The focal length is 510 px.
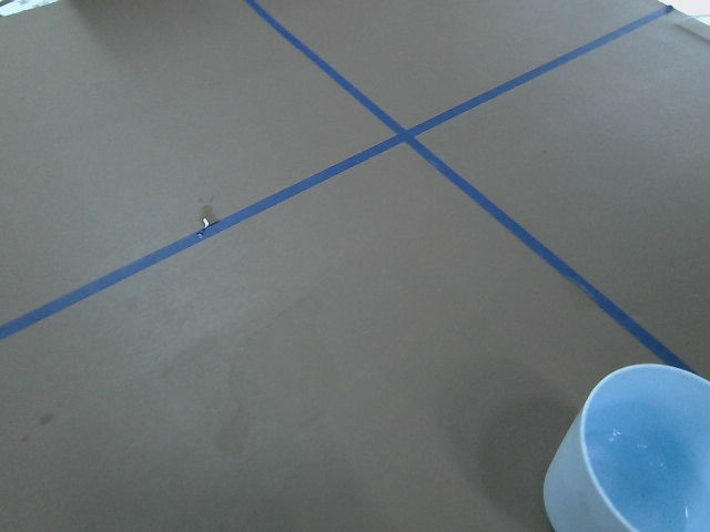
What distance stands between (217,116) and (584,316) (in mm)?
348

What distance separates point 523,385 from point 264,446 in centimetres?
15.6

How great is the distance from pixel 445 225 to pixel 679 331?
17.1 centimetres

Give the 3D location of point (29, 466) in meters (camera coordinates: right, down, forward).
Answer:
(-0.175, 0.108, 0.273)

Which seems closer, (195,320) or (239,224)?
(195,320)

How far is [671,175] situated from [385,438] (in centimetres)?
33.7

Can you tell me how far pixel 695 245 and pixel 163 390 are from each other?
0.387 metres

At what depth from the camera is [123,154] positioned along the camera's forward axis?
432mm

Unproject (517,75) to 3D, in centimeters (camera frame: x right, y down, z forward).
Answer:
(16.5, -19.2, 52.2)

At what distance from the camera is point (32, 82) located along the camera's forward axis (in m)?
0.493

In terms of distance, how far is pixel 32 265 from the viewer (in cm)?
35.6

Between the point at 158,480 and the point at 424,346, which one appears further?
the point at 424,346

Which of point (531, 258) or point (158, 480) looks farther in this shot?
point (531, 258)

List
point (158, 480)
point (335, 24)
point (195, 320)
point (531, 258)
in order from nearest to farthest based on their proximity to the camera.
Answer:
point (158, 480)
point (195, 320)
point (531, 258)
point (335, 24)

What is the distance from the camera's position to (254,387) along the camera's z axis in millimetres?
304

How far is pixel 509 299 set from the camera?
1.140 ft

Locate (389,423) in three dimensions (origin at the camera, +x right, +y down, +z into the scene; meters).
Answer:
(0.020, 0.091, 0.292)

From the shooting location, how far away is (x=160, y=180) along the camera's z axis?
414mm

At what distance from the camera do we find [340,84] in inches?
19.85

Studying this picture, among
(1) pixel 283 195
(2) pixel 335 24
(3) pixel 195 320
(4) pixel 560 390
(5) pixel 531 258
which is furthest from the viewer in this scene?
(2) pixel 335 24

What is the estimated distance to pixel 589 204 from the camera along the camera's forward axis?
407 mm

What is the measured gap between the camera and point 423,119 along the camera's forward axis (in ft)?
1.552

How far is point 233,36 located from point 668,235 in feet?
1.527
